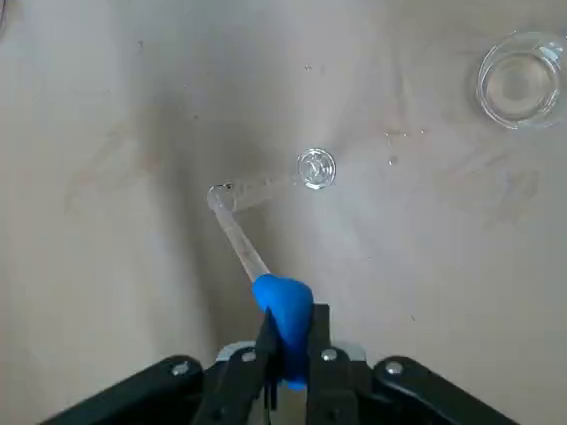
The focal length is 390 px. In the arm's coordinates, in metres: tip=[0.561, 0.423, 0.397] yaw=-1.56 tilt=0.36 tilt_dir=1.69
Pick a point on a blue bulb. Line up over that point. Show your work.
Blue bulb: pixel (282, 303)
Going straight down, the gripper lands at: (418, 184)
Offset right in the picture ~ 0.001 m
Offset up in the picture ~ 0.017 m, after correcting for the viewing angle (in raw pixels, the point is below the landing spot)
Picture right, in the arm's axes = (cos(yaw), sin(yaw)) = (cos(-1.56), sin(-1.56)) = (0.011, -1.000)
Picture up, in the arm's axes = (-sin(yaw), cos(yaw)) = (1.000, 0.011)
Move = offset right * picture right + offset up * picture up = 0.001 * (0.011, -1.000) + 0.017 * (1.000, 0.011) = (0.017, -0.001) m
Goal = tip + move = (0.561, 0.423) + (0.017, -0.001) = (0.578, 0.422) m
Distance to move = sqrt(0.017**2 + (-0.001)**2) = 0.017 m
Lined up before moving (within 0.02 m)? 0.017 < 0.02, so yes
